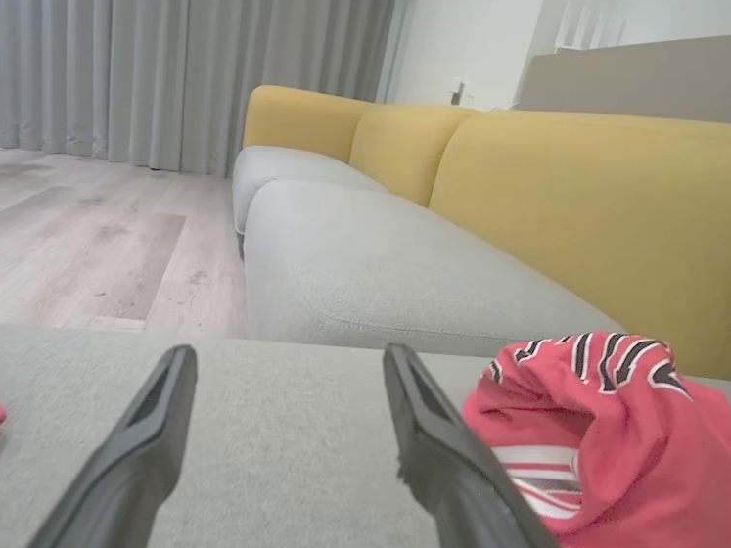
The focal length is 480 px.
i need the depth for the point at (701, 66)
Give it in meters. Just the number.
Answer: 1.224
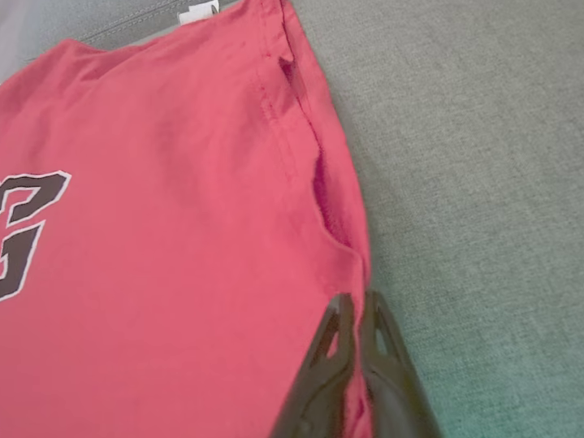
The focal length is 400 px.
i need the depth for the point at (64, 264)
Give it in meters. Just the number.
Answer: 0.193
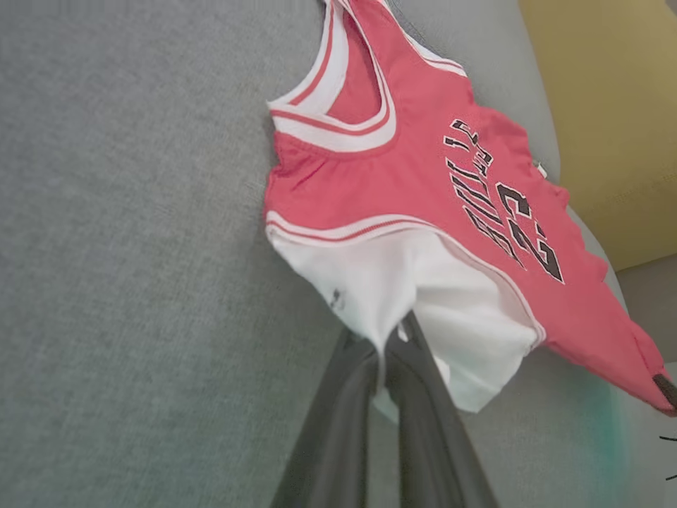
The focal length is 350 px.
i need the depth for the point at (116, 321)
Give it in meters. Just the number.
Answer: 0.125
